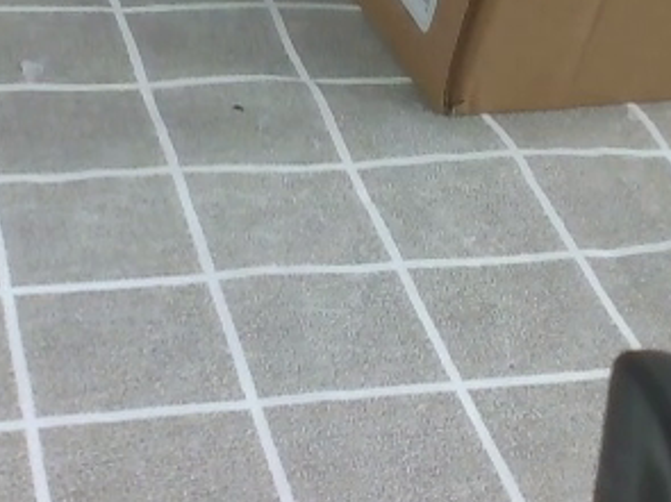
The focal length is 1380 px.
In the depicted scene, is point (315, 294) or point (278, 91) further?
point (278, 91)

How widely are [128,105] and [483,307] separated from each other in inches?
4.31

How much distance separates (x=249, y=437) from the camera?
288 mm

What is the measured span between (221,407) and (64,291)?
0.154ft

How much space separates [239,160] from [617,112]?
0.119m

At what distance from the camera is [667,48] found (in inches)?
15.78

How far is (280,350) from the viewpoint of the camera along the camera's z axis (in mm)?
309

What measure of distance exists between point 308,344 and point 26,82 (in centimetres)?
11.5

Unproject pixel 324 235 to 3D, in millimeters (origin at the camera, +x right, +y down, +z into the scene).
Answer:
(-3, -4, 342)

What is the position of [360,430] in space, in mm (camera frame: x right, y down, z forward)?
(5, 38, 296)

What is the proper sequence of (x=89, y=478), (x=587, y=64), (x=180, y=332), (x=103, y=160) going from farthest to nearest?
(x=587, y=64)
(x=103, y=160)
(x=180, y=332)
(x=89, y=478)

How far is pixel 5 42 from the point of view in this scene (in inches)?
14.91

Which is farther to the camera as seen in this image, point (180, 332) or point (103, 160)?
point (103, 160)

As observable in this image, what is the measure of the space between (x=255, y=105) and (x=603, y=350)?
0.375 feet

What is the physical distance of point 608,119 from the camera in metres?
0.406

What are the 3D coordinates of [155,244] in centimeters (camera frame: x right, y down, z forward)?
(-4.3, -0.1, 32.7)

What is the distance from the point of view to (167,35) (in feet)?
1.300

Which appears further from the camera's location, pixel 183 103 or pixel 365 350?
pixel 183 103

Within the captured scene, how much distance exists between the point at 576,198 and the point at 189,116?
105mm

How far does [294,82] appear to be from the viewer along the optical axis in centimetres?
39.0

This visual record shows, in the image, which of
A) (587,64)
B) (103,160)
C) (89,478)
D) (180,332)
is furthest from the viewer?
(587,64)

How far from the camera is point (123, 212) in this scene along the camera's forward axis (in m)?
0.334

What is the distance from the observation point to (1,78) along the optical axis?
365 mm
